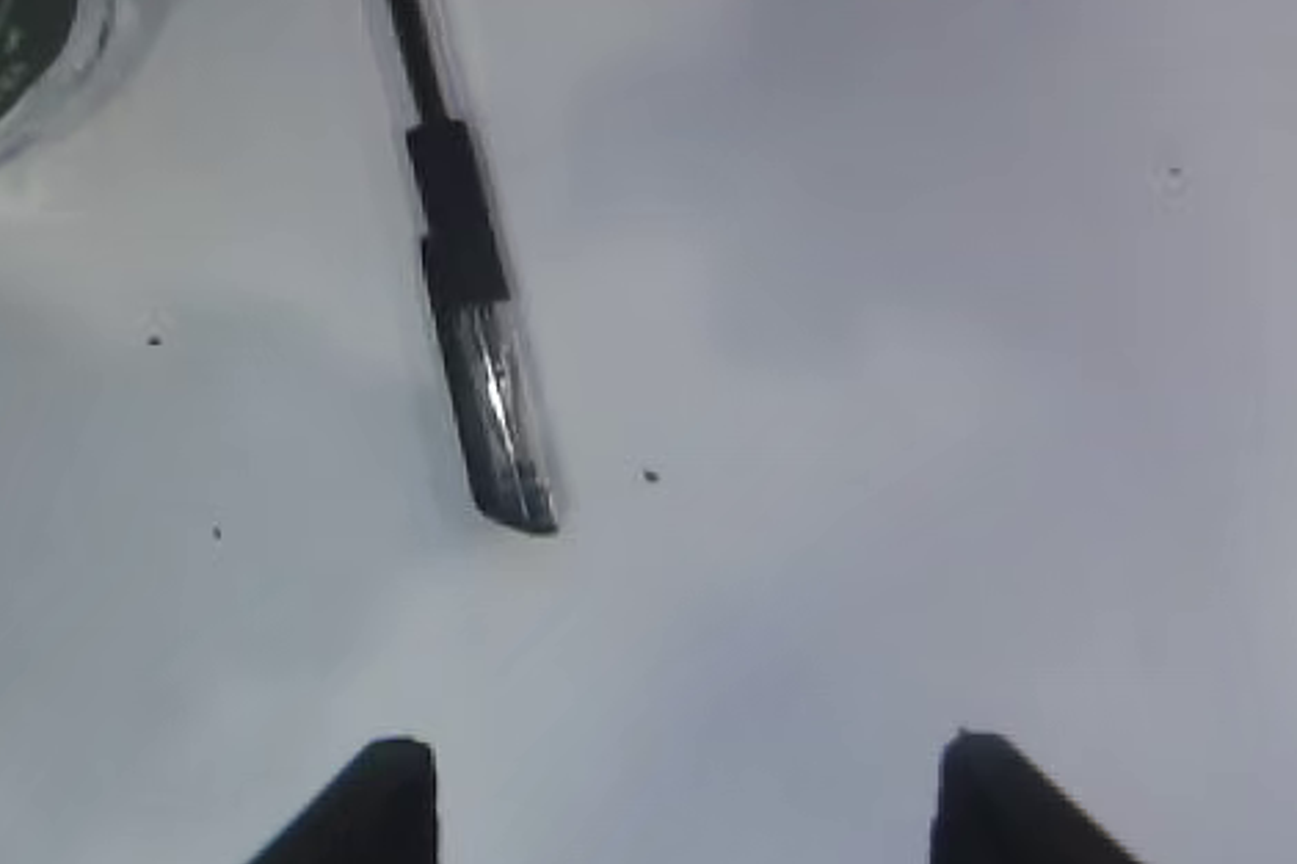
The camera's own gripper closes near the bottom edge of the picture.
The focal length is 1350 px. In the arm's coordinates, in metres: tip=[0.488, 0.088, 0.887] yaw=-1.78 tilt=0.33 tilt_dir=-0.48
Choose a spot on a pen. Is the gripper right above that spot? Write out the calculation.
Pen: pixel (453, 222)
Where the gripper would land: (618, 635)
Error right in the picture ≈ -0.027 m
Error up in the picture ≈ 0.069 m
Picture right, in the arm's axes = (cos(yaw), sin(yaw)) = (cos(-1.78), sin(-1.78)) = (-0.208, -0.978)
Picture up, in the arm's axes = (-sin(yaw), cos(yaw)) = (0.978, -0.208)
Move = error right × picture right + error up × picture up = -0.027 × (-0.208, -0.978) + 0.069 × (0.978, -0.208) = (0.073, 0.012) m
New position = tip + move = (0.488, 0.088) + (0.073, 0.012) = (0.561, 0.100) m
Distance to move = √(0.073² + 0.012²) = 0.074 m
Lined up (within 0.02 m)? 0.074 ≥ 0.02, so no
